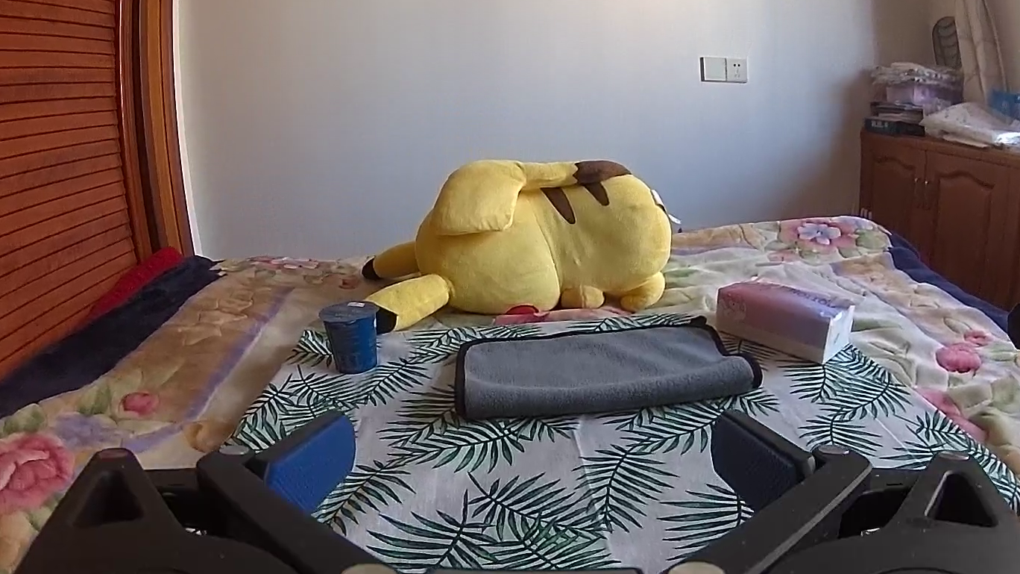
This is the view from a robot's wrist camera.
Q: quick one: x, y, z of the pink tissue pack from the camera in cm? axes x forward, y left, z up.
A: (57.0, -29.0, -4.1)
Q: Locate the blue cup in 3D relative to the camera. Output x, y, z in cm, where the axes are x forward, y left, z up.
A: (57.0, 20.0, -4.7)
Q: Locate the yellow plush toy in 3D relative to the camera. Output x, y, z in cm, where the axes are x forward, y left, z up.
A: (80.2, -1.1, 7.3)
